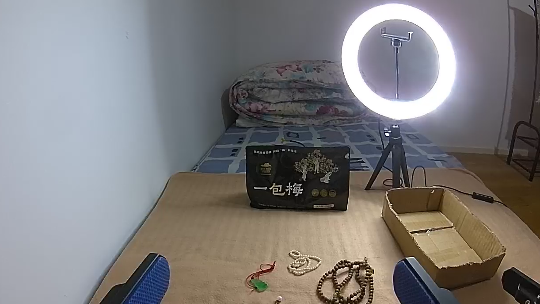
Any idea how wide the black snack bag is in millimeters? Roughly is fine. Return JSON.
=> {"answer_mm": 142}
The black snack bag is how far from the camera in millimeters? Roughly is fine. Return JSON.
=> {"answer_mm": 620}
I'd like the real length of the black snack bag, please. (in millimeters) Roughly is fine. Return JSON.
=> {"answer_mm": 234}
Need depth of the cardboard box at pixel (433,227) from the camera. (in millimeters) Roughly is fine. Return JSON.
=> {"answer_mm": 520}
